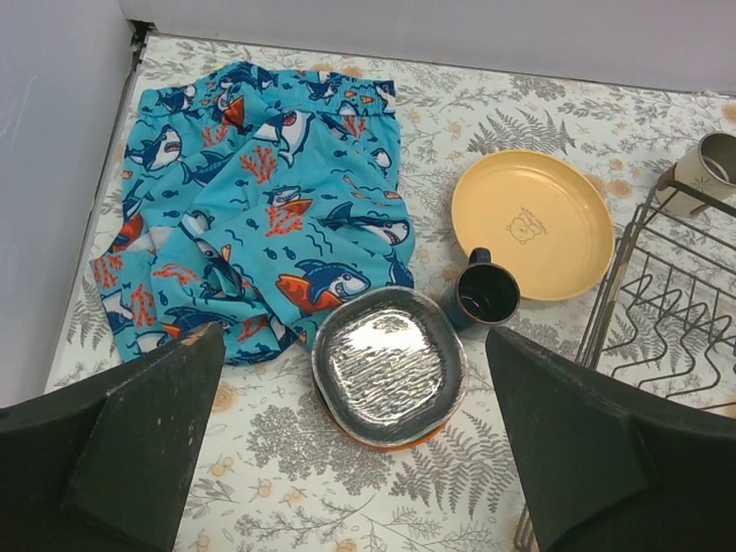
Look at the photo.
**Looking at this photo, what's the depth of the dark grey plate @ (389, 362)? Give it in inches. Digits only.**
17.8

**i need the depth for the dark blue mug @ (485, 293)
Give it in inches. Digits only.**
18.9

**Depth reading at the orange plate @ (423, 438)? Give it in inches. Digits only.**
16.9

**How far away from the viewer does the yellow plate @ (531, 222) sit? Give it in inches. Digits only.**
21.6

**From the camera, how far is the surface at (487, 283)? Give it in inches. Digits only.**
18.4

**Distance between the orange plate @ (423, 438) and the dark blue mug @ (485, 293) please
Give it in inches. Digits only.**
6.4

**What is the distance between the dark grey plate @ (389, 362) and the yellow plate @ (531, 222), measured point to point? Give it in inches. Digits only.**
10.1

**How far into the scene is the surface at (521, 375), counting from the camera? Give it in inches. Digits only.**
4.7

